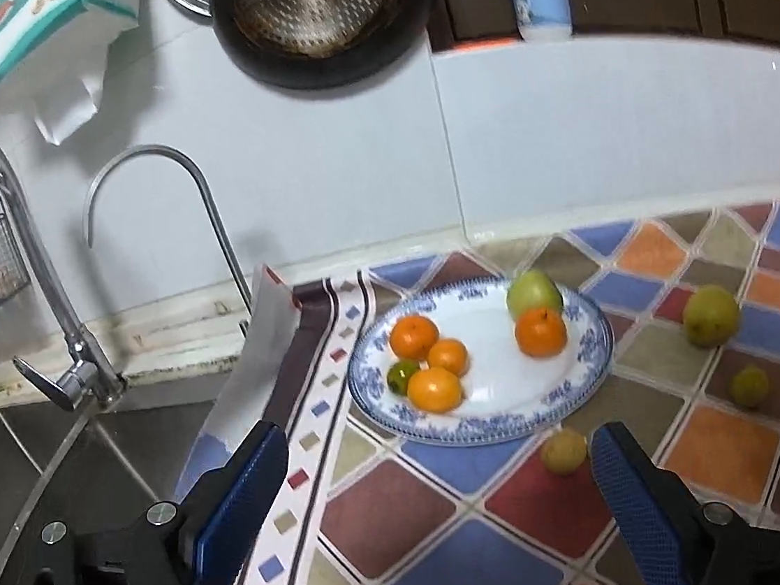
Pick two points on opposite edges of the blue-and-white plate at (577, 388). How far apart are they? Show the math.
Actual size ≈ 21.3 cm
Edge pixels: (349, 389), (612, 336)
Size in pixels = √((612 − 349)² + (389 − 336)²) = 268 px
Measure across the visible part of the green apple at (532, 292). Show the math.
Actual size ≈ 4.5 cm
Edge pixels: (505, 298), (558, 288)
Size in pixels = √((558 − 505)² + (298 − 288)²) = 54 px
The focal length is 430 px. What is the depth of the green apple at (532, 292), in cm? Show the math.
Depth = focal length × actual size ÷ size in pixels = 430 × 4.5 ÷ 54 = 35.8 cm
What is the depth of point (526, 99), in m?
0.40
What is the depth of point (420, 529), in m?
0.22
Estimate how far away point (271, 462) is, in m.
0.09
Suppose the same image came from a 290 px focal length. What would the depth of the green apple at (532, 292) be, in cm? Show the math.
Depth = focal length × actual size ÷ size in pixels = 290 × 4.5 ÷ 54 = 24.2 cm
